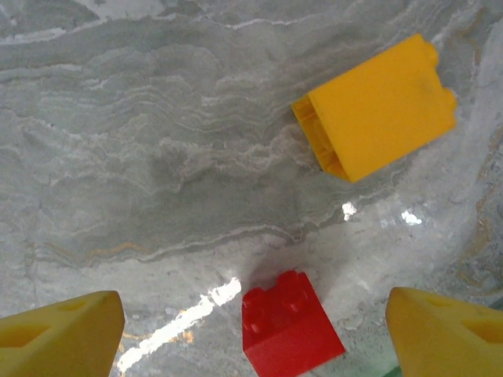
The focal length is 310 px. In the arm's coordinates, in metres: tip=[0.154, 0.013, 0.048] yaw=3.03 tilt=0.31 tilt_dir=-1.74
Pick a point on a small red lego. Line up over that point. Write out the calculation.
Small red lego: pixel (291, 337)
Where the gripper would land: (253, 258)
Offset right in the image ~ 0.012 m
Offset up in the image ~ -0.018 m
Image right, in the arm's axes = (cos(yaw), sin(yaw)) = (cos(3.03), sin(3.03)) = (-0.994, 0.111)
Image up, in the arm's axes = (-sin(yaw), cos(yaw)) = (-0.111, -0.994)
Move = offset right * image right + offset up * image up = 0.012 * (-0.994, 0.111) + (-0.018) * (-0.111, -0.994) = (-0.010, 0.019) m
New position = tip + move = (0.154, 0.013) + (-0.010, 0.019) = (0.144, 0.032) m
Distance to move = sqrt((-0.010)**2 + 0.019**2) = 0.021 m
Lined up before moving (within 0.02 m)? 0.021 >= 0.02, so no
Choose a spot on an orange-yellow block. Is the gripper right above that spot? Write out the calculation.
Orange-yellow block: pixel (388, 106)
Where the gripper would land: (253, 258)
Offset right in the image ~ 0.042 m
Offset up in the image ~ 0.059 m
Image right, in the arm's axes = (cos(yaw), sin(yaw)) = (cos(3.03), sin(3.03)) = (-0.994, 0.111)
Image up, in the arm's axes = (-sin(yaw), cos(yaw)) = (-0.111, -0.994)
Move = offset right * image right + offset up * image up = 0.042 * (-0.994, 0.111) + 0.059 * (-0.111, -0.994) = (-0.048, -0.054) m
New position = tip + move = (0.154, 0.013) + (-0.048, -0.054) = (0.106, -0.041) m
Distance to move = sqrt((-0.048)**2 + (-0.054)**2) = 0.072 m
Lined up (within 0.02 m)? 0.072 >= 0.02, so no
